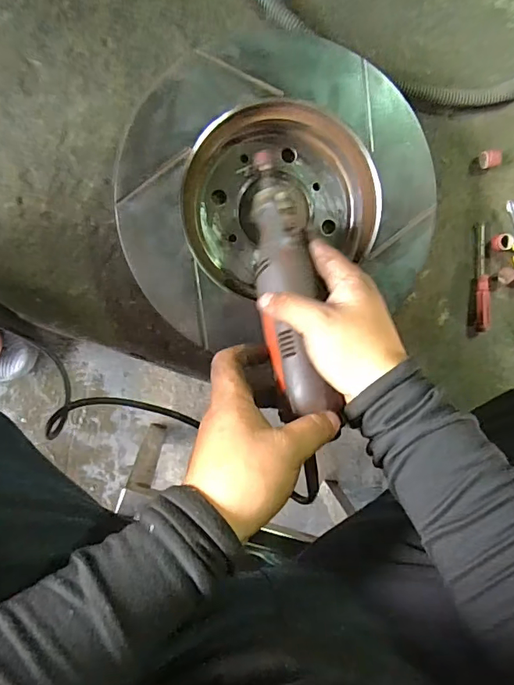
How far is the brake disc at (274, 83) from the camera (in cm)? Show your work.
Edge pixels: (114, 190), (437, 190)
Actual span ≈ 26.8 cm
Span in pixels = 437 − 114 = 323 px
Focal length ≈ 470 px
Distance = focal length × actual span ÷ span in pixels = 470 × 26.8 ÷ 323 = 39.0 cm
